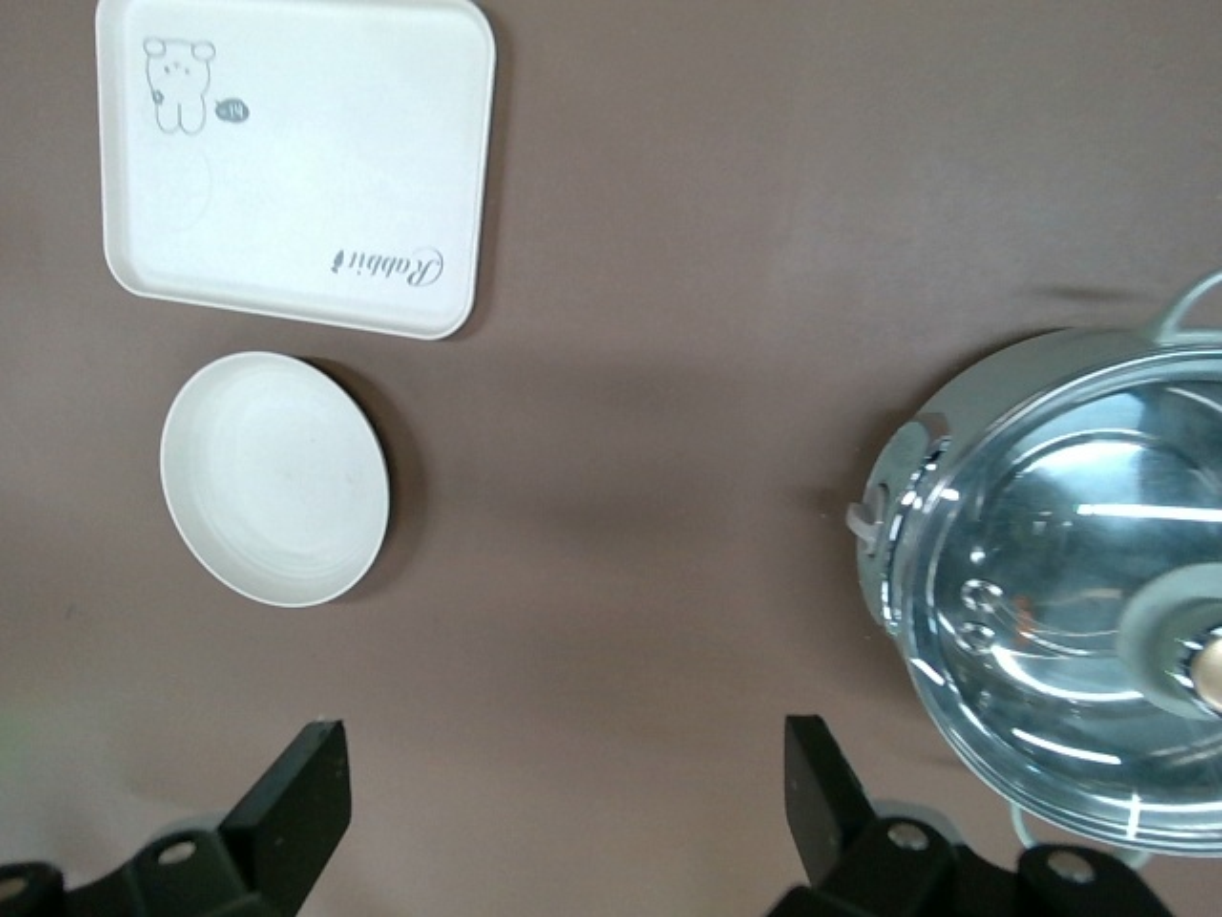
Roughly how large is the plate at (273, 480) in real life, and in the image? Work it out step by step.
Actual size ~ 19.9 cm
Edges: (275, 354), (275, 606)
Size in pixels = 606 - 354 = 252 px
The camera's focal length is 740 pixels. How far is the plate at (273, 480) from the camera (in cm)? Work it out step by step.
Distance from the camera = focal length * actual size / size in pixels = 740 * 19.9 / 252 = 58.4 cm
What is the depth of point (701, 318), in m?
0.483
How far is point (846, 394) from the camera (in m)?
0.471
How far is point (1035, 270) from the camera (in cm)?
43.3
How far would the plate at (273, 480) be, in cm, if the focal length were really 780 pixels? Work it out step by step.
Distance from the camera = focal length * actual size / size in pixels = 780 * 19.9 / 252 = 61.6 cm
